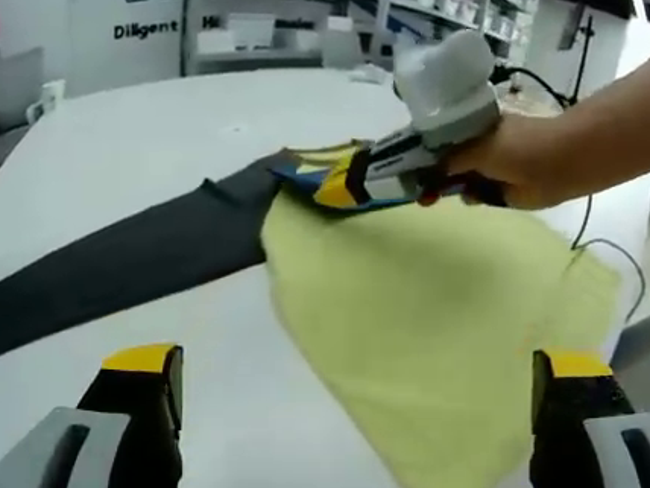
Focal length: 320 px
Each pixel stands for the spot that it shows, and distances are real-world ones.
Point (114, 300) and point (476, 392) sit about 0.273 metres from each other.
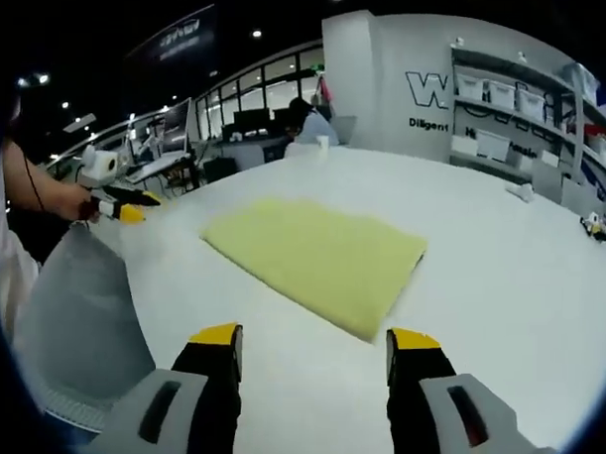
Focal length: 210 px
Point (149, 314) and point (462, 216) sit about 0.617 metres from each other.
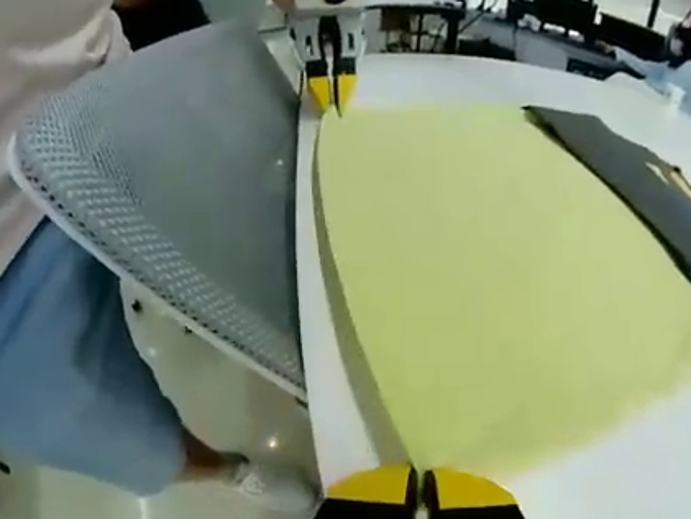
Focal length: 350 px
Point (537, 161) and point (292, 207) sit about 0.214 metres from each other.
